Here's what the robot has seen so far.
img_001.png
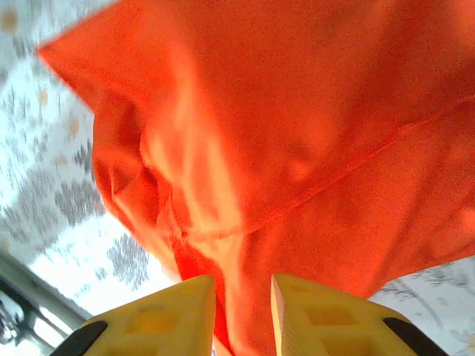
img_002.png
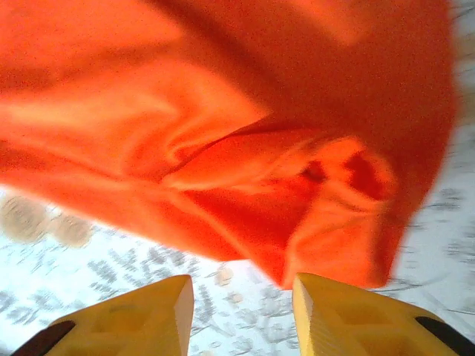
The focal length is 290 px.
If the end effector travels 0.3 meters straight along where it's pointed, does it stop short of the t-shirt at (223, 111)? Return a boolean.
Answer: False
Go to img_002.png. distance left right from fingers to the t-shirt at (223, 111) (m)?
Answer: left 0.010
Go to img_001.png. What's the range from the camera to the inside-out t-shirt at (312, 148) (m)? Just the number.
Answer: 0.189
